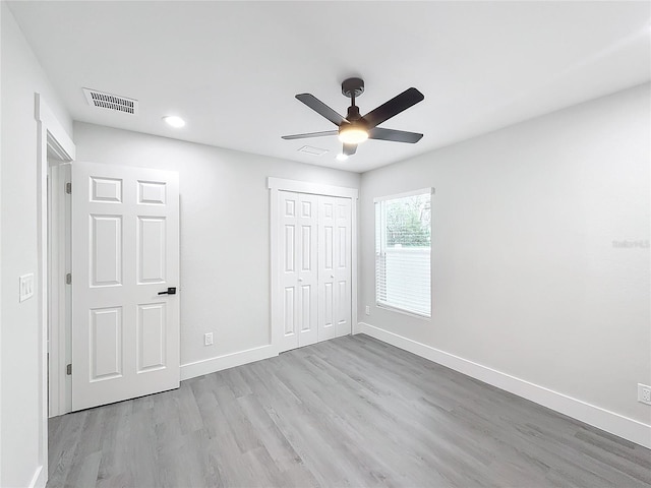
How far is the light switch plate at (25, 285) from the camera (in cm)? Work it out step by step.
Endpoints: (26, 273), (26, 300)
Physical size ≈ 13.9 cm
Size in the image = 300 - 273 = 27 px
Focal length ≈ 290 px
Distance from the camera = focal length * physical size / size in the image = 290 * 13.9 / 27 = 149.3 cm
